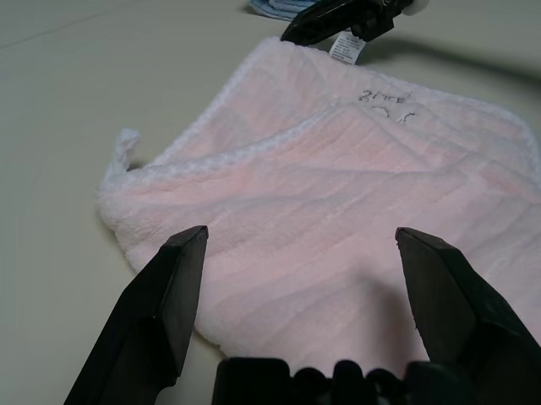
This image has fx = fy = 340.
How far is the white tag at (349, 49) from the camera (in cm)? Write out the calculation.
Real span: about 2.8 cm
Edge pixels: (335, 41), (358, 54)
Apparent span = sqrt((358 - 335)^2 + (54 - 41)^2) = 26 px
Depth = focal length * real span / apparent span = 340 * 2.8 / 26 = 36.6 cm
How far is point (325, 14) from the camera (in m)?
0.322
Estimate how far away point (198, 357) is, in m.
0.140
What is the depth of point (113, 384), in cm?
6.5
